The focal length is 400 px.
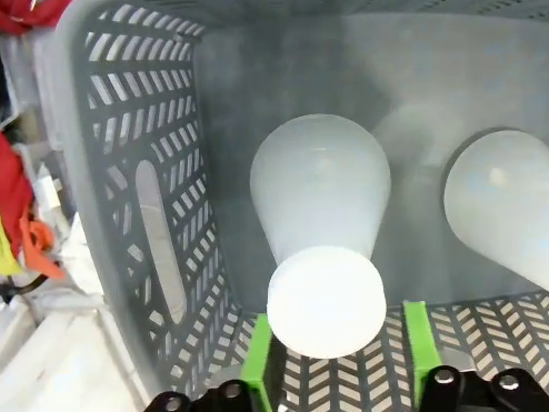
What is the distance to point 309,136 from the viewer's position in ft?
0.706

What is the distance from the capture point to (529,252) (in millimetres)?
164

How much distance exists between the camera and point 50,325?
4.532 ft

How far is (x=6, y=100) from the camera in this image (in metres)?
1.040

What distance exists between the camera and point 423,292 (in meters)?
0.273

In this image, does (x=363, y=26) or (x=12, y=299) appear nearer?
(x=363, y=26)

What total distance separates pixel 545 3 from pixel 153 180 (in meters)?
0.204

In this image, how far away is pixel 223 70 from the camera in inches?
9.10

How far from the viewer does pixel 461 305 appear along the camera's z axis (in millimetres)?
270

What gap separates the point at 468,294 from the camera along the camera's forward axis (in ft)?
0.890

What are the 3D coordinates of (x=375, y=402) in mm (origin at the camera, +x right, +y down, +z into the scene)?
(56, 112, 205)

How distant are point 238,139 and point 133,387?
158.3cm

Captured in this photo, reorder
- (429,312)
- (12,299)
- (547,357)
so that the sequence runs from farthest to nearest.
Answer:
(12,299)
(429,312)
(547,357)

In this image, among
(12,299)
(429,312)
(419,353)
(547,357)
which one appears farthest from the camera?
(12,299)

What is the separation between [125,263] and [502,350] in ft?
0.753

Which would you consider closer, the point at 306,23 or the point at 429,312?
the point at 306,23

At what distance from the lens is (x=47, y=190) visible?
44.36 inches

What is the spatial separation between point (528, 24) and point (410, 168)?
0.123 m

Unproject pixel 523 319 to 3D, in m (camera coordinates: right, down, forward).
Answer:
(0.177, 0.081, 0.242)

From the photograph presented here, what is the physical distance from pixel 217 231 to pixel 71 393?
1.250 metres

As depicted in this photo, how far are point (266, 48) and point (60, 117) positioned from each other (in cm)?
13.4

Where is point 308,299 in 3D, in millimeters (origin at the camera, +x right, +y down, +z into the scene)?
(10, 28, 121)

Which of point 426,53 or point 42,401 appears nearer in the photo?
point 426,53
